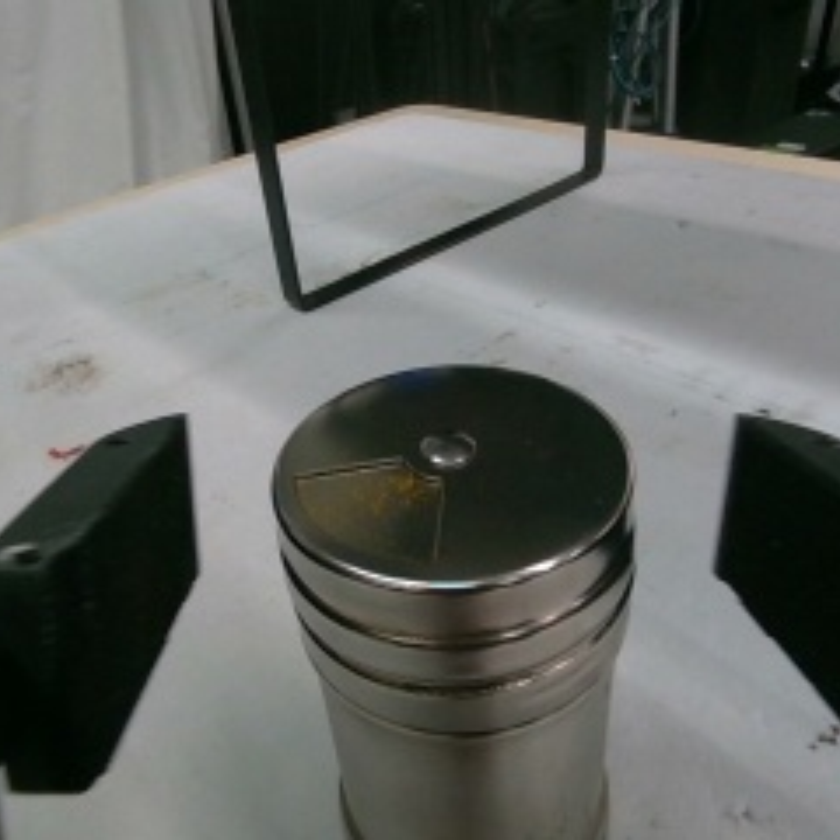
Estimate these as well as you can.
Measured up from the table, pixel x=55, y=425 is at 0.00 metres.
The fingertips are 0.06 metres off the table.
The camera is 0.13 metres above the table.
